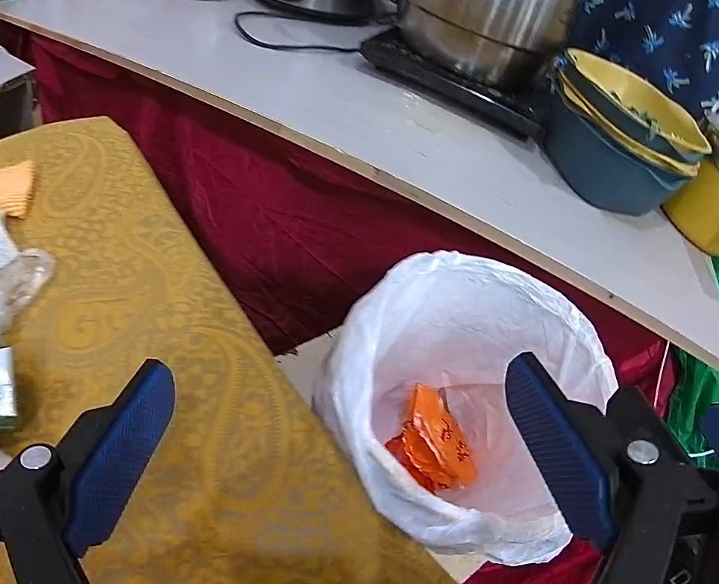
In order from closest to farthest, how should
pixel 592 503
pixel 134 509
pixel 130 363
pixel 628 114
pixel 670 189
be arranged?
1. pixel 592 503
2. pixel 134 509
3. pixel 130 363
4. pixel 628 114
5. pixel 670 189

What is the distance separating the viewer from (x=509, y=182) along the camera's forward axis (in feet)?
1.656

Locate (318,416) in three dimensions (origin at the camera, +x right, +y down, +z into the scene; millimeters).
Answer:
(-29, 93, 331)

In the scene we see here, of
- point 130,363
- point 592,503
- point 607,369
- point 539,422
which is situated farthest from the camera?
point 607,369

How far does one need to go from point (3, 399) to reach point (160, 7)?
71.1 centimetres

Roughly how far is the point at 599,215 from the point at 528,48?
240 mm

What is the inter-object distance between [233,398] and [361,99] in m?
0.406

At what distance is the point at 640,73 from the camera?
2.175 feet

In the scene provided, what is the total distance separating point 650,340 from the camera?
57.7 cm

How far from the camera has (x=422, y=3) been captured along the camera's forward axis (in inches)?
20.37

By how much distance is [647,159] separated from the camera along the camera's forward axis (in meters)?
0.431

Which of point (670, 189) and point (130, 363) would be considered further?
point (670, 189)

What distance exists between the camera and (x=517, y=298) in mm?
423

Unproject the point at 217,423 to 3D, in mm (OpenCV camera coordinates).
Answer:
(-90, 87, 279)

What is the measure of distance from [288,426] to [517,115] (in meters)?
0.481

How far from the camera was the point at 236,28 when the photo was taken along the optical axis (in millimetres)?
611

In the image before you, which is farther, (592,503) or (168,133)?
(168,133)

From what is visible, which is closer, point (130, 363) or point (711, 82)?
point (130, 363)

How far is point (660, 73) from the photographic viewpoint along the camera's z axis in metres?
0.634

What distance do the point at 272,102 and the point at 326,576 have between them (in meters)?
0.467

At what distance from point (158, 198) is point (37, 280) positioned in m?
0.145

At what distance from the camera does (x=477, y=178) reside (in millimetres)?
488

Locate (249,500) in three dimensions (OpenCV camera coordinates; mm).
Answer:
(-64, 129, 253)
